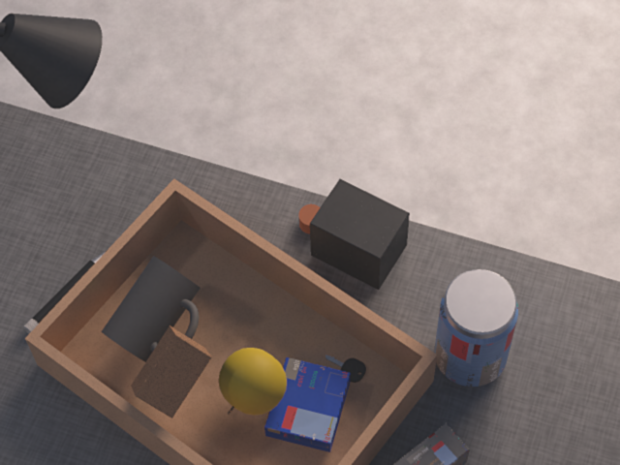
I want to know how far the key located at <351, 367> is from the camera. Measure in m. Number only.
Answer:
1.67
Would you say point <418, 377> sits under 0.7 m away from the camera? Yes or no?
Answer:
No
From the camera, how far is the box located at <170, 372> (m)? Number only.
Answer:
1.55
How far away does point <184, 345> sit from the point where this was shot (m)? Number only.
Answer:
1.55
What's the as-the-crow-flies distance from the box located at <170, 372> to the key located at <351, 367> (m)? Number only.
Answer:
0.23
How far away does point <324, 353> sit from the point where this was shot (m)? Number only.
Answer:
1.68
